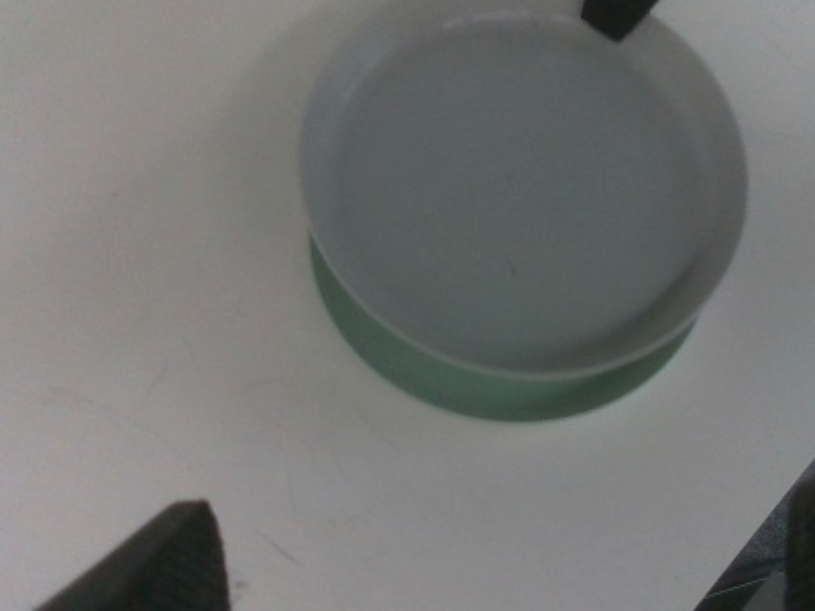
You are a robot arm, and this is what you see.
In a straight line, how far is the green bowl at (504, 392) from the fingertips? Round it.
27 cm.
